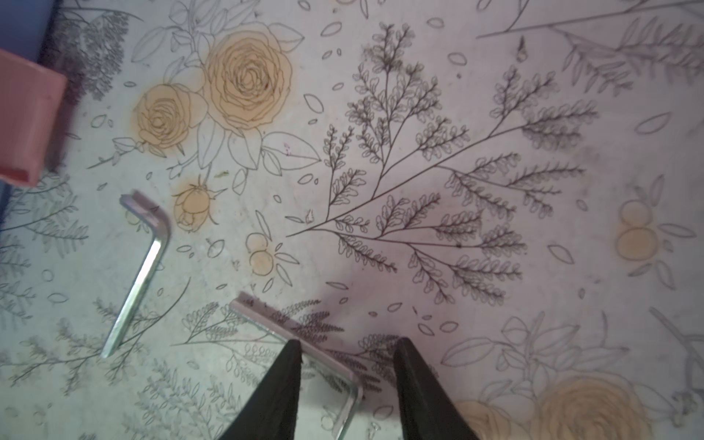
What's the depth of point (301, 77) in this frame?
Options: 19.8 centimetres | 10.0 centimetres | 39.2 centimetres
10.0 centimetres
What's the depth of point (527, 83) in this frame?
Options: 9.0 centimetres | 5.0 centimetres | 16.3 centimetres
9.0 centimetres
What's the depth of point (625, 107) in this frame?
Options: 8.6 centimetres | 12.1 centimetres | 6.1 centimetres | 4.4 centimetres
8.6 centimetres
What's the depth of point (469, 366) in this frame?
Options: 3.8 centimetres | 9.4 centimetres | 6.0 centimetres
9.4 centimetres
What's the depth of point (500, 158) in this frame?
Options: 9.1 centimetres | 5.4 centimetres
9.1 centimetres
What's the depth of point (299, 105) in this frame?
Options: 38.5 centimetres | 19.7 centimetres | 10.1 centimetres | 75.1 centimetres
10.1 centimetres
